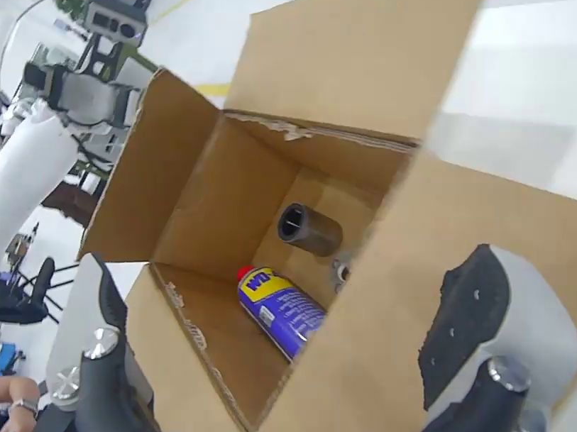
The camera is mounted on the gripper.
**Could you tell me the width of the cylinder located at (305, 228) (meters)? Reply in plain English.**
The span of the cylinder located at (305, 228) from edge to edge is 0.048 m.

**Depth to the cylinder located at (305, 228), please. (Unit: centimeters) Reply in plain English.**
The z-distance from the camera to the cylinder located at (305, 228) is 39.4 cm.

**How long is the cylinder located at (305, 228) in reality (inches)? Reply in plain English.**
The longest side of the cylinder located at (305, 228) is approximately 3.3 in.

